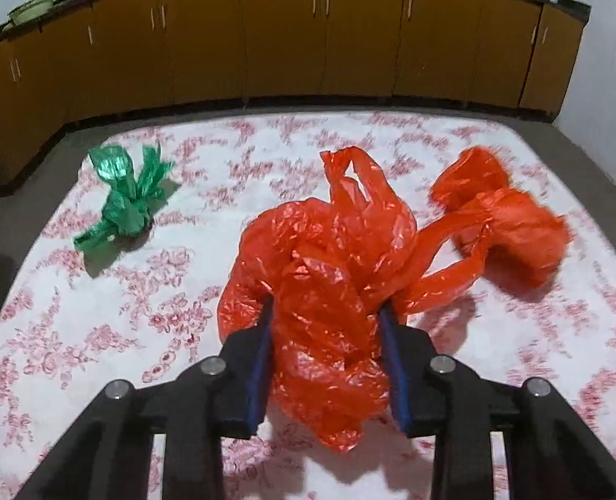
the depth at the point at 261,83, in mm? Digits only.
1435
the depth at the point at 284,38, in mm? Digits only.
1263
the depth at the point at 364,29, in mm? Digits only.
1238
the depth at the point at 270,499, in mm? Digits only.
120
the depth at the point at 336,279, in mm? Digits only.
101
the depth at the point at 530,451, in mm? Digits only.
49
